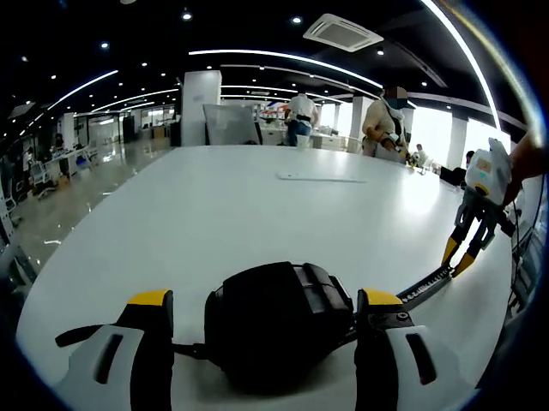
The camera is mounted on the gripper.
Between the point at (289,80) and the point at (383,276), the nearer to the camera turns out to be the point at (383,276).
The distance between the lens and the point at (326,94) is 492cm.
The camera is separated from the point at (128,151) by 355cm.
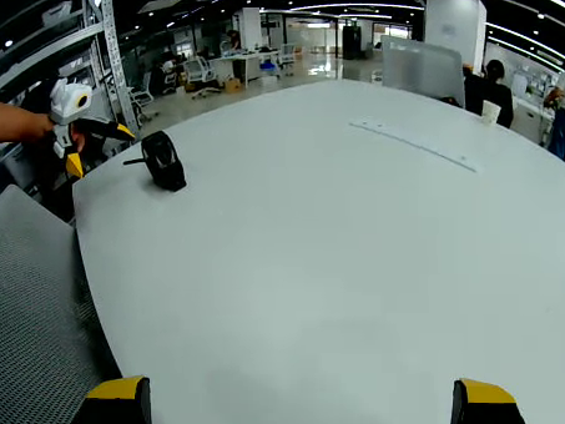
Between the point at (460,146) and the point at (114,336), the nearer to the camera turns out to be the point at (114,336).
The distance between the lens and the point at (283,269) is 24cm.
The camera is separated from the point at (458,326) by 17cm.
